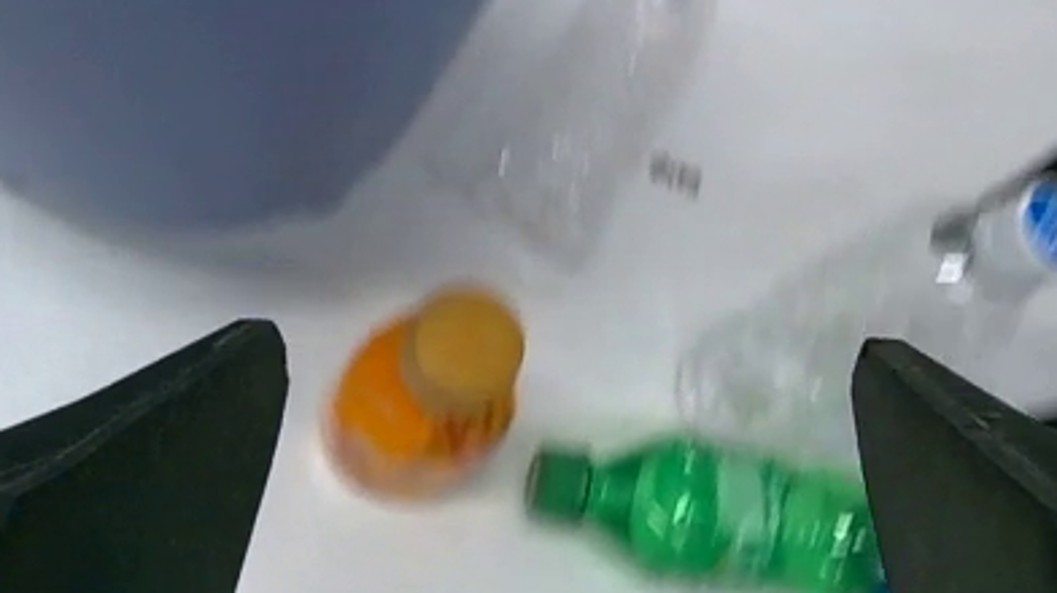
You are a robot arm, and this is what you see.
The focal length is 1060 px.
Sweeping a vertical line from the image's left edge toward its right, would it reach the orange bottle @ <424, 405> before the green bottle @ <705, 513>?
yes

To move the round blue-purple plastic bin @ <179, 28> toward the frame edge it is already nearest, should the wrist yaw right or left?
right

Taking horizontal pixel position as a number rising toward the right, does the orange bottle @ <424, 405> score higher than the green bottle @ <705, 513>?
no

